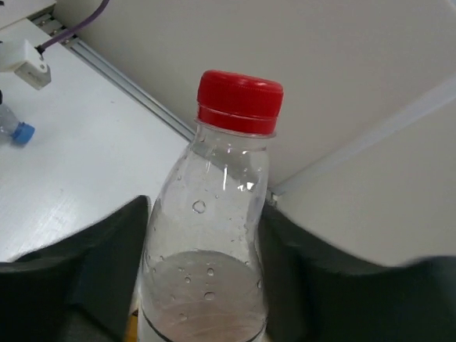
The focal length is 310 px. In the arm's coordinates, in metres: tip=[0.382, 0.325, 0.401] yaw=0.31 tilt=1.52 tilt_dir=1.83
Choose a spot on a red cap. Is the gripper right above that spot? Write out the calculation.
Red cap: at (239, 103)
Where the gripper would land: (17, 315)
Error right in the picture ≈ -0.025 m, ignoring height (the point only appears right of the landing spot because of the viewpoint)
Error up in the picture ≈ 0.007 m
Picture right, in the arm's axes = (cos(yaw), sin(yaw)) = (cos(0.31), sin(0.31)) = (0.952, 0.305)
Picture up, in the arm's axes = (-sin(yaw), cos(yaw)) = (-0.305, 0.952)
Move = error right × picture right + error up × picture up = -0.025 × (0.952, 0.305) + 0.007 × (-0.305, 0.952) = (-0.026, -0.001) m
Target = tip + move = (0.382, 0.325) + (-0.026, -0.001) = (0.356, 0.324) m
Length of the move = √((-0.026)² + (-0.001)²) = 0.026 m
Lined up (within 0.02 m)? 0.026 ≥ 0.02, so no
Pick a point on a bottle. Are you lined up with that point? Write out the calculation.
Bottle: at (202, 304)
Where the gripper would land: (17, 315)
Error right in the picture ≈ -0.001 m
Error up in the picture ≈ -0.046 m, ignoring height (the point only appears above the landing spot because of the viewpoint)
Picture right, in the arm's axes = (cos(yaw), sin(yaw)) = (cos(0.31), sin(0.31)) = (0.952, 0.305)
Picture up, in the arm's axes = (-sin(yaw), cos(yaw)) = (-0.305, 0.952)
Move = error right × picture right + error up × picture up = -0.001 × (0.952, 0.305) + (-0.046) × (-0.305, 0.952) = (0.013, -0.044) m
Target = tip + move = (0.382, 0.325) + (0.013, -0.044) = (0.395, 0.281) m
Length of the move = √(0.013² + (-0.044)²) = 0.046 m
Lined up (within 0.02 m)? 0.046 ≥ 0.02, so no
